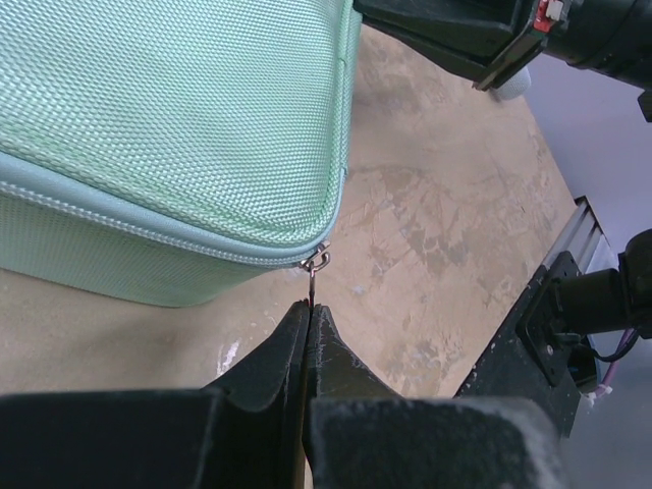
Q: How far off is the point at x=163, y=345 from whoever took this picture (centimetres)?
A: roughly 17.5 centimetres
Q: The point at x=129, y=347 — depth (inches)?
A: roughly 6.5 inches
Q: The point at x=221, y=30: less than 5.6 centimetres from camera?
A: nope
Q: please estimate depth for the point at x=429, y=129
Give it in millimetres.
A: roughly 387 millimetres
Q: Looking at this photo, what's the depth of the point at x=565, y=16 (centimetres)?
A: roughly 18.4 centimetres
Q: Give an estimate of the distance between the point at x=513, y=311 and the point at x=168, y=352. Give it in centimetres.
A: roughly 32.4 centimetres
